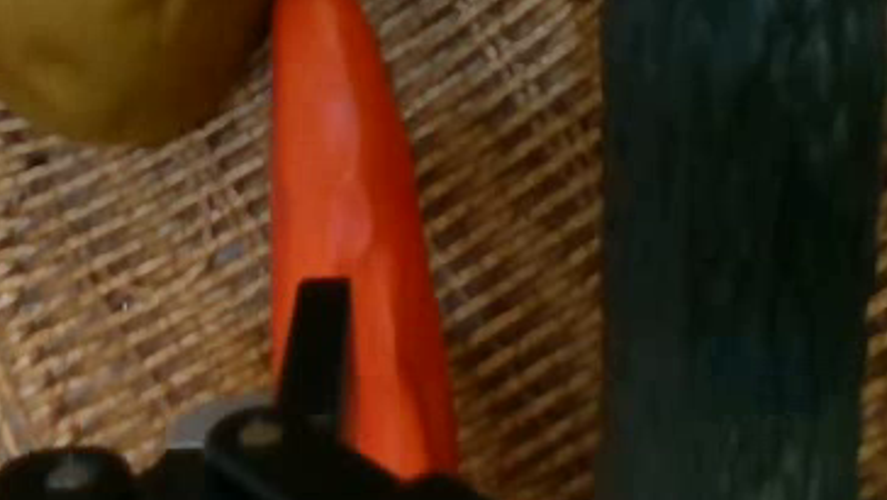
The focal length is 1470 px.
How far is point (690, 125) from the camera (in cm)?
18.3
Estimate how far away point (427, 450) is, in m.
0.242
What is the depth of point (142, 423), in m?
0.284
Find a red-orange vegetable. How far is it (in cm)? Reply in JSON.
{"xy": [342, 179], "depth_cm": 24.6}
